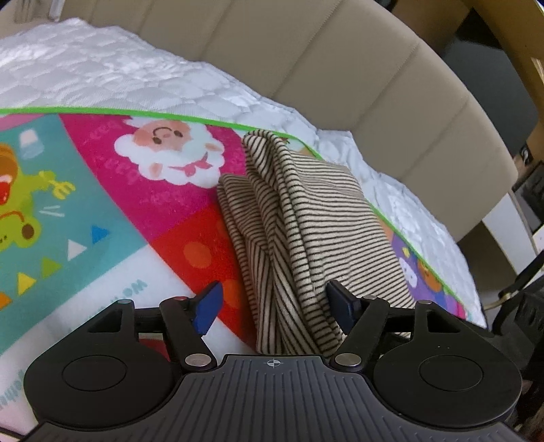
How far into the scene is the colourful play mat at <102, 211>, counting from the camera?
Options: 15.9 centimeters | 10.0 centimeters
15.9 centimeters
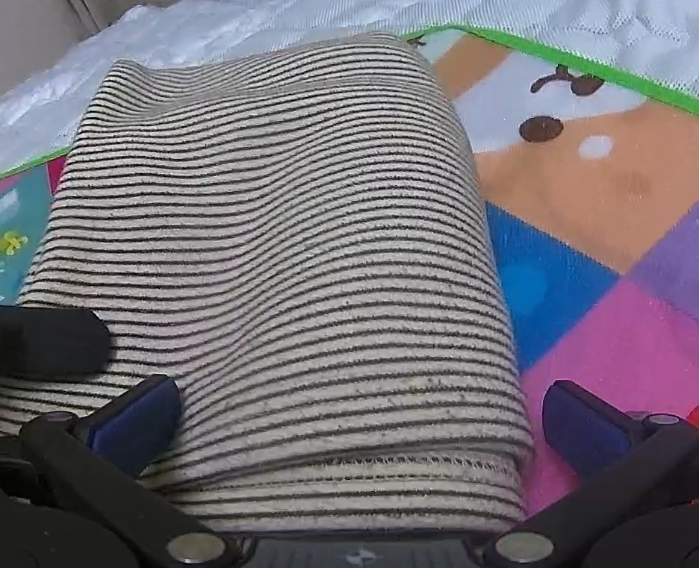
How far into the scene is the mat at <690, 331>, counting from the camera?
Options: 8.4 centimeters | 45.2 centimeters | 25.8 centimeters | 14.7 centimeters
14.7 centimeters
